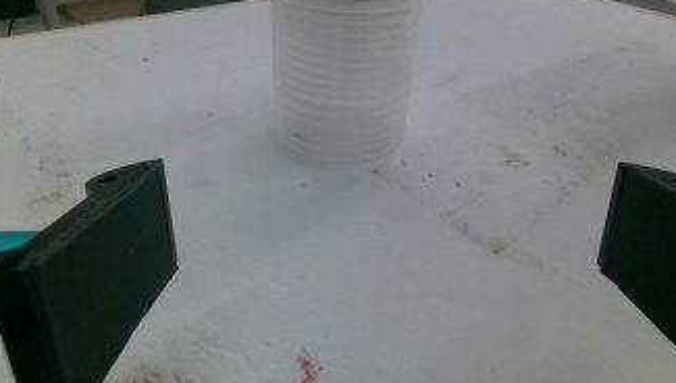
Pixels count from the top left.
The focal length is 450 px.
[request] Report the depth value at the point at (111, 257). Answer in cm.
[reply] ~7.2 cm.
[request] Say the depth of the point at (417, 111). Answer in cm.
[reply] ~28.0 cm.
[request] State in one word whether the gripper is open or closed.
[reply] Open
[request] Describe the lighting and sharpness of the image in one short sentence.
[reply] The lighting is dim and even, and the image looks slightly soft.
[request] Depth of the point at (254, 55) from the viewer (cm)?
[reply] ~34.1 cm.
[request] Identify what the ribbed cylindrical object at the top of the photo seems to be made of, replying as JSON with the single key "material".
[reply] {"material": "plastic"}
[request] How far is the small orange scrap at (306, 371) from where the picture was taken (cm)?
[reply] ~14.0 cm.
